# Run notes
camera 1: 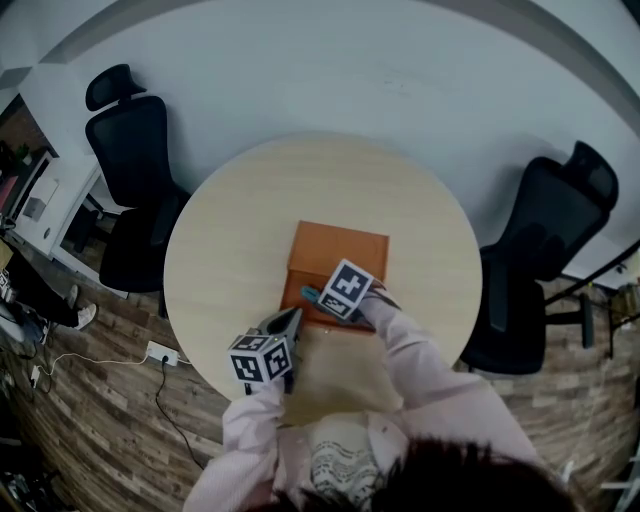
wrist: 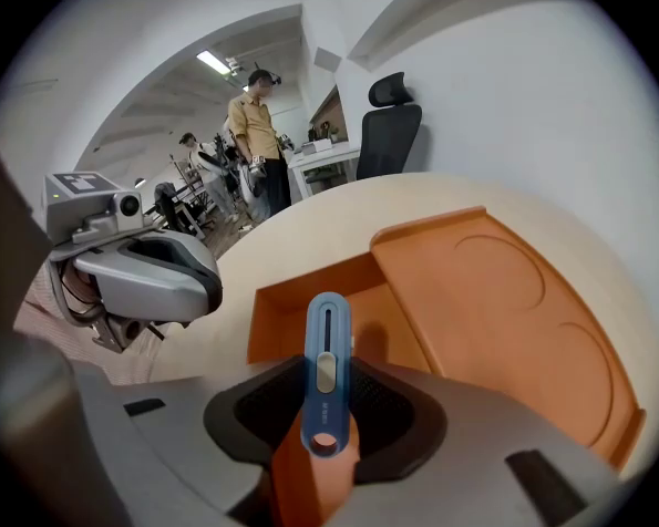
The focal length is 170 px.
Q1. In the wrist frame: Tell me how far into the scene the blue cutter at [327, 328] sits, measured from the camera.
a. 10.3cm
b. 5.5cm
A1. a

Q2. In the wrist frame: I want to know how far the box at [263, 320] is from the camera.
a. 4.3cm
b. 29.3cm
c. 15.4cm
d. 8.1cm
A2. c

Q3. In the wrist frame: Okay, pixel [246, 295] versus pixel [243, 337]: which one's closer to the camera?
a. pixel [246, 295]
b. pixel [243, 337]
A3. b

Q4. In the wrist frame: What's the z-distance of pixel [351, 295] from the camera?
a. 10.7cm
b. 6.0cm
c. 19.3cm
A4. c

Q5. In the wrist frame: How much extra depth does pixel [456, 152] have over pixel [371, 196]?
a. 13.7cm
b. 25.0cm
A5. a

